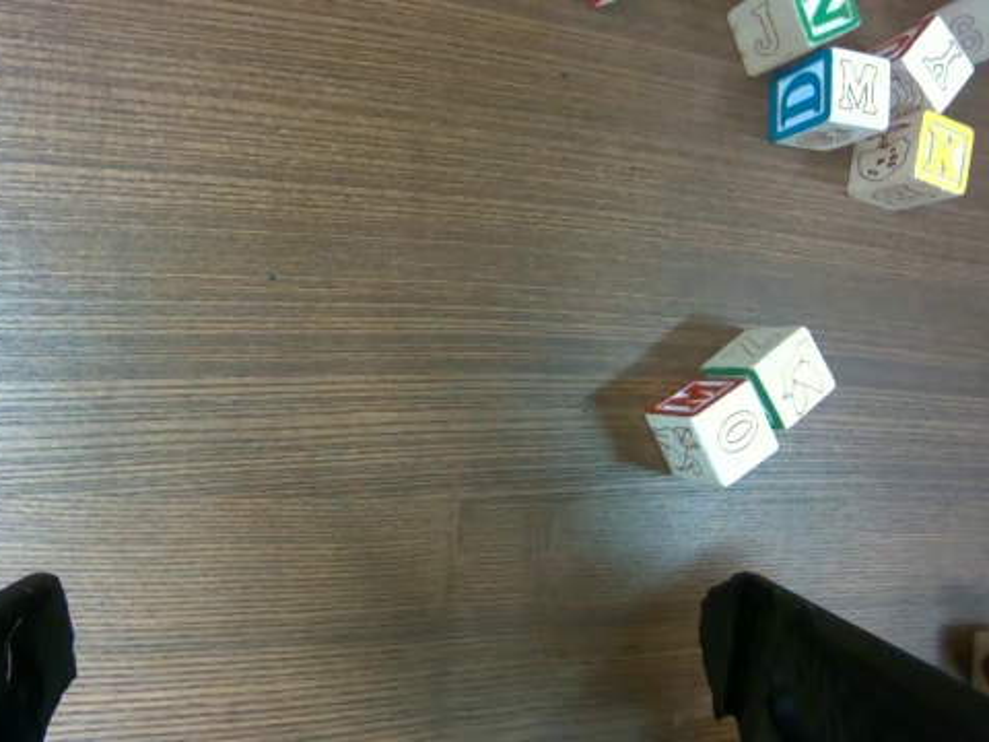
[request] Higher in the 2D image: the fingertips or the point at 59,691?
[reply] The fingertips are higher in the 2D image.
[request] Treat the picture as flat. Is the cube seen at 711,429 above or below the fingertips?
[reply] In the picture, the cube seen at 711,429 is above the fingertips.
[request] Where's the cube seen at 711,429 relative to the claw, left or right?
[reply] Pretty sure it's right.
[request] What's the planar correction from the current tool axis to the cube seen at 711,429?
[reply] It's 11.4 cm right and 5.3 cm down in the gripper's frame.
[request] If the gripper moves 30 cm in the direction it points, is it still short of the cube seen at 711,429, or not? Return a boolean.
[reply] False
